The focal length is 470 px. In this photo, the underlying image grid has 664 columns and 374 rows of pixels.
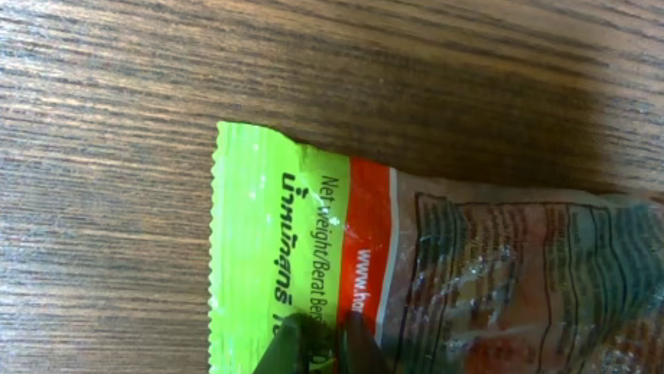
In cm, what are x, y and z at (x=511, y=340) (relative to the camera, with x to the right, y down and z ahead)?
(3.7, 3.2, 9.8)

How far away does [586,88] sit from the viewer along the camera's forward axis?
11.0 cm

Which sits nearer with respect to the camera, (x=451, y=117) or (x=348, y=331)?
(x=348, y=331)

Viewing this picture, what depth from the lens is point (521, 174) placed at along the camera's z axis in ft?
0.369

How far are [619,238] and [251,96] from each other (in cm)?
8.5

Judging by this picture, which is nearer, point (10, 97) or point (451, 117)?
point (10, 97)

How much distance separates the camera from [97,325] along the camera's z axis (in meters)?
0.100

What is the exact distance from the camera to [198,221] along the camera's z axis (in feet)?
0.321

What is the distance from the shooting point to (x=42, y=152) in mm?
87

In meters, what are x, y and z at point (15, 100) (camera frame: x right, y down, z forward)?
(-0.058, -0.016, 0.083)

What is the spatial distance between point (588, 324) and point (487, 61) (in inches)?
2.34

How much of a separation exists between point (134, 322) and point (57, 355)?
18 mm

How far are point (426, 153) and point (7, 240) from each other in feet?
0.288

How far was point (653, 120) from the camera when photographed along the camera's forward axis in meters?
0.117

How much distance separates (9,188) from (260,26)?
0.057m

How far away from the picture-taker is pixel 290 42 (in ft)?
0.300

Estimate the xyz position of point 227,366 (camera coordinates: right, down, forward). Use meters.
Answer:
(-0.023, 0.040, 0.105)

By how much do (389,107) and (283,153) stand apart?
0.083ft

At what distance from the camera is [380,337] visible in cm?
9.4

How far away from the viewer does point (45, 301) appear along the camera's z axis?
0.095m
